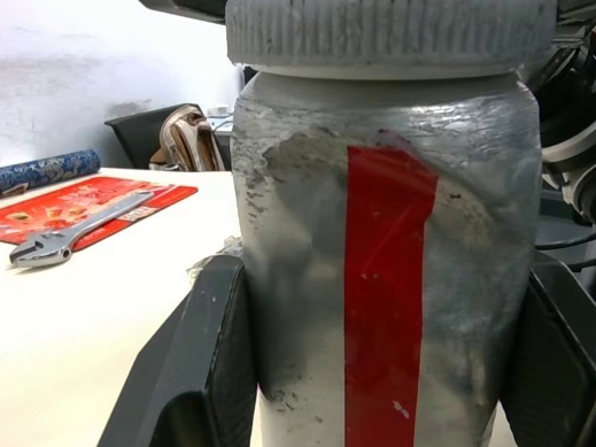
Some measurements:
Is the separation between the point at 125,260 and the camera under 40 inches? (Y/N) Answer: Y
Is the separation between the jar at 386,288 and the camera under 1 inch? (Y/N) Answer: N
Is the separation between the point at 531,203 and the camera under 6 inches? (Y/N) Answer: Y
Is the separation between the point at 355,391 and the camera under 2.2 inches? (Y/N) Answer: N
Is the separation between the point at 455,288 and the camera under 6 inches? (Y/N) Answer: Y
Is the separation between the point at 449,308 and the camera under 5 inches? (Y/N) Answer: Y
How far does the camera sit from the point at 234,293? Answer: Maybe 3.0 inches.
